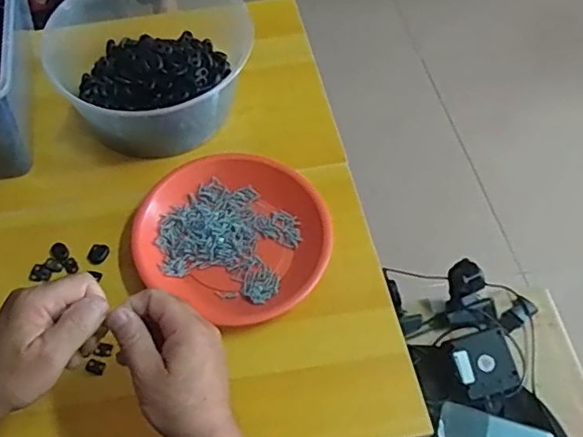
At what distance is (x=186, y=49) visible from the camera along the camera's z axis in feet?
2.318

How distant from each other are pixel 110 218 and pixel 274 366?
24.0 cm

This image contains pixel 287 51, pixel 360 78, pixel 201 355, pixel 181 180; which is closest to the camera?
pixel 201 355

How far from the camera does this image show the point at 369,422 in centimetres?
52.2

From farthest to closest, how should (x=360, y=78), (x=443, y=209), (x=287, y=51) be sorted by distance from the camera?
(x=360, y=78) → (x=443, y=209) → (x=287, y=51)

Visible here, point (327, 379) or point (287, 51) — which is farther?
point (287, 51)

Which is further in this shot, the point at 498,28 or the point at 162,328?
the point at 498,28

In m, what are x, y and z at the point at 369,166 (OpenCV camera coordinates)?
(0.210, -0.141, 1.645)

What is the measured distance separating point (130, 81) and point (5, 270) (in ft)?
0.874

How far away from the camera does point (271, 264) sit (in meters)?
0.592

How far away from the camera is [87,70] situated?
0.718 metres

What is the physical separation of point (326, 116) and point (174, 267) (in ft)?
0.915

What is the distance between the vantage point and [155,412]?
394mm

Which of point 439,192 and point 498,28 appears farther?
point 498,28

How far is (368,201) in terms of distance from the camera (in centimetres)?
162.8

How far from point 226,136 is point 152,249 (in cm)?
18.8

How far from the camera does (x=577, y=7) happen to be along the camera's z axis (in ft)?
5.742

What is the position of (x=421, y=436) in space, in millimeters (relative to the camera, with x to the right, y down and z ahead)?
(111, 189, 516)

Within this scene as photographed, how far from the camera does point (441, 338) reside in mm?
857

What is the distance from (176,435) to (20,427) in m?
0.180

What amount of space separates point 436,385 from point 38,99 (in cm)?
65.0

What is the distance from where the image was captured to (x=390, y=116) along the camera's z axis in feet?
5.339

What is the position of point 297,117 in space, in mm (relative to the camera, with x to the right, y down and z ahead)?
(6, -123, 727)
